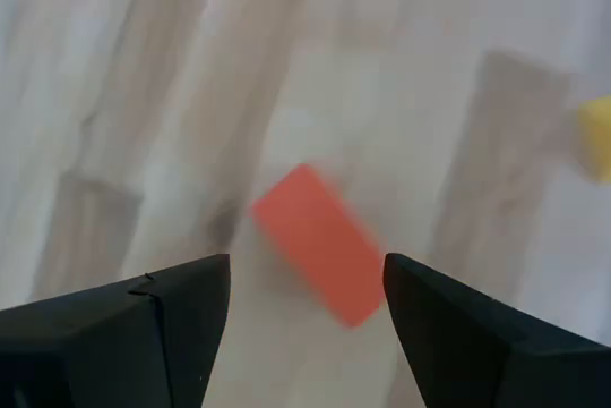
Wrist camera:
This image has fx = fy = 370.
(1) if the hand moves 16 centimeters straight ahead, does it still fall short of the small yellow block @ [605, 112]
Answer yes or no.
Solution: No.
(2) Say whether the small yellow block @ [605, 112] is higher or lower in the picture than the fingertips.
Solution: Higher.
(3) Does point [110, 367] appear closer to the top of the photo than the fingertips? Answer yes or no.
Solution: No.
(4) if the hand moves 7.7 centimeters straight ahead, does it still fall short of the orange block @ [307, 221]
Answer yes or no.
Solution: No.
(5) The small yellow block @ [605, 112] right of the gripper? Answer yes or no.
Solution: Yes.
